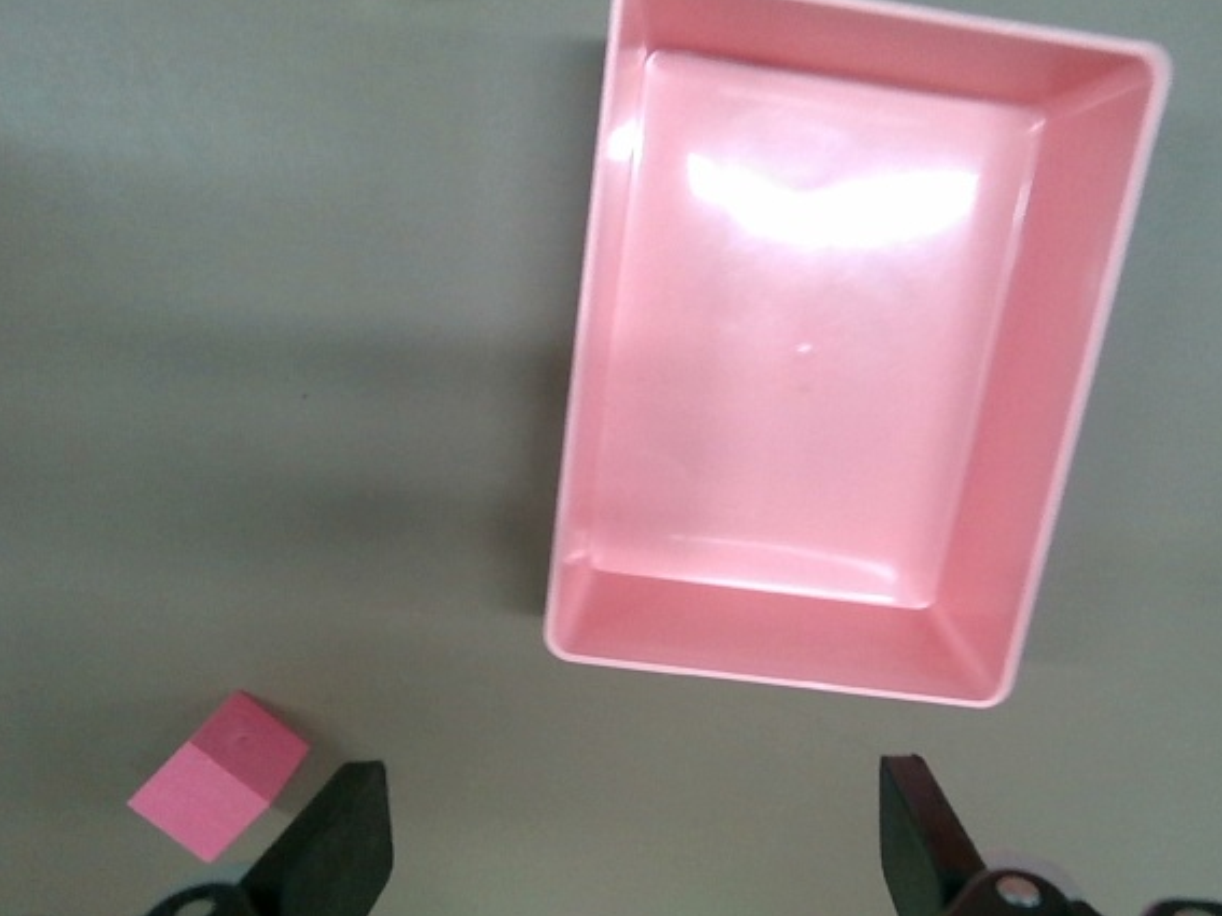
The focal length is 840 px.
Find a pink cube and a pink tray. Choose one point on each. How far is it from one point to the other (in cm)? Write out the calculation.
Pink cube: at (227, 774), depth ≈ 48.0 cm
Pink tray: at (865, 203), depth ≈ 46.6 cm
Difference in the image plane ≈ 49.1 cm
Depth difference = 48.0 − 46.6 = 1.4 cm
Distance = √(difference in the image plane² + depth difference²) = √(49.1² + 1.4²) = 49.1 cm
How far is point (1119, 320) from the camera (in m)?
0.484
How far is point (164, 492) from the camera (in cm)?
49.8
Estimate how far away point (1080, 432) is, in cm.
50.1
